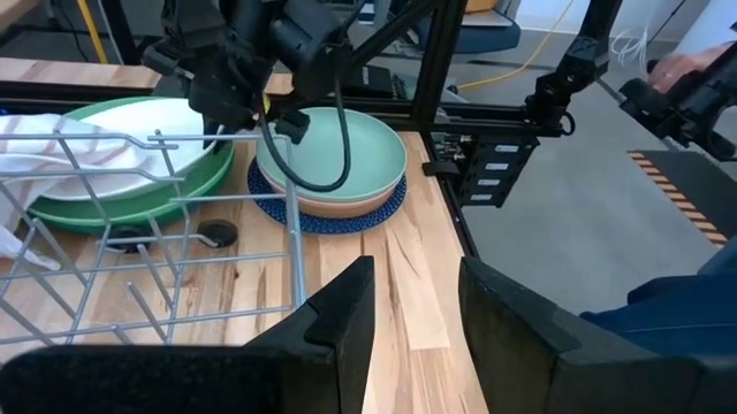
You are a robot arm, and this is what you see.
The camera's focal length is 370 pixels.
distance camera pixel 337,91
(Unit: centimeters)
37.7 cm or so.
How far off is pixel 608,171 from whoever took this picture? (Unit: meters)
Roughly 1.866 m from the viewpoint.
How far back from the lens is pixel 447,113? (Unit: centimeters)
I'd say 69.3 cm.
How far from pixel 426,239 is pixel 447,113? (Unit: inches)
Approximately 12.1 in.
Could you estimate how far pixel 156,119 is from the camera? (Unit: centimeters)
The camera is 53.0 cm from pixel 156,119.
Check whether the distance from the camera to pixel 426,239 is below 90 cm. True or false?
true
